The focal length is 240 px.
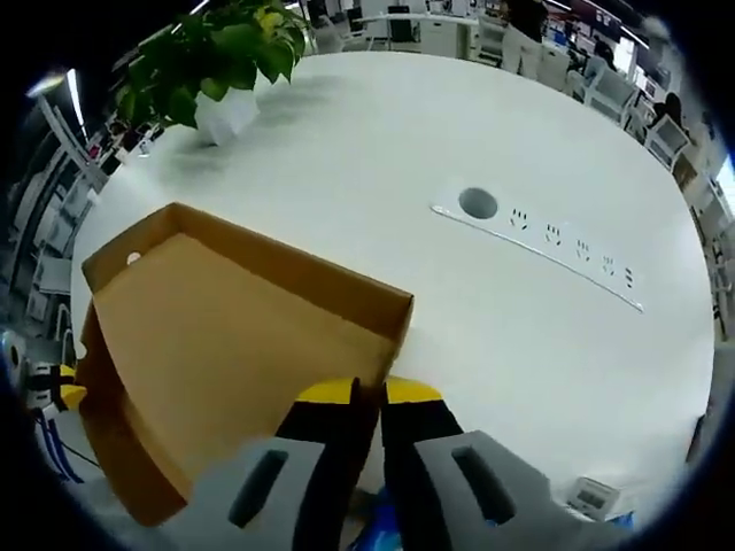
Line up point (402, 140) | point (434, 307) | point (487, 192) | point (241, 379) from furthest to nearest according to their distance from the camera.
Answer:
point (402, 140) → point (487, 192) → point (434, 307) → point (241, 379)

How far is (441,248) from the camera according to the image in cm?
20.1

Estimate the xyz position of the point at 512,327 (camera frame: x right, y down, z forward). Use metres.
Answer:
(0.113, 0.045, 0.163)

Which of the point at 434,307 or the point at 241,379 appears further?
the point at 434,307

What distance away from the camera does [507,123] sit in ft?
0.922

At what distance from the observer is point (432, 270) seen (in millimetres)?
194

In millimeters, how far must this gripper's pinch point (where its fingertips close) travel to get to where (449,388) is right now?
60

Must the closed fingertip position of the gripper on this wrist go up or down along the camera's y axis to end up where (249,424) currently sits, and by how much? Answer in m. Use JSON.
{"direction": "down", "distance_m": 0.047}

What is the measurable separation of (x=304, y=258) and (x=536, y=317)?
0.187 metres

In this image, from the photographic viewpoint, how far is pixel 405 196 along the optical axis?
23.1 centimetres

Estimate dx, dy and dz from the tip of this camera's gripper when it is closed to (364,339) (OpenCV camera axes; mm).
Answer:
(-14, -9, 33)

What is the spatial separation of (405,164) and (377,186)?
47 mm

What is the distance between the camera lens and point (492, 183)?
0.228 metres

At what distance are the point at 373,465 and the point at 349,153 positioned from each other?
319 millimetres

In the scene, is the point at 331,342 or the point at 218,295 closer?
the point at 331,342

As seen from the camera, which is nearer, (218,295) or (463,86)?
(218,295)

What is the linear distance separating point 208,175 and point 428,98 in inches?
15.51

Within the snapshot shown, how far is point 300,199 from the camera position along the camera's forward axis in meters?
0.249

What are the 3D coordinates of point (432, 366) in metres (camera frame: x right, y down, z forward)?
(0.046, 0.069, 0.161)

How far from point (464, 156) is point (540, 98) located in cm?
38.0

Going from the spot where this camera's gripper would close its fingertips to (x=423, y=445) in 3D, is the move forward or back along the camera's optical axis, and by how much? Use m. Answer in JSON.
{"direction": "back", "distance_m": 0.072}

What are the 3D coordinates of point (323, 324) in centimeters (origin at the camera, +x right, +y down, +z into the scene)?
(-3.2, 3.8, 16.7)

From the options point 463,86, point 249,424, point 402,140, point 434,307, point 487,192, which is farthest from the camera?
point 463,86

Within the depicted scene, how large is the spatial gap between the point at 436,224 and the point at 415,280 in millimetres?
60

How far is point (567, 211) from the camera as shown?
20.1 cm

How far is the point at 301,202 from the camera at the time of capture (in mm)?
246

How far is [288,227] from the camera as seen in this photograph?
0.764 ft
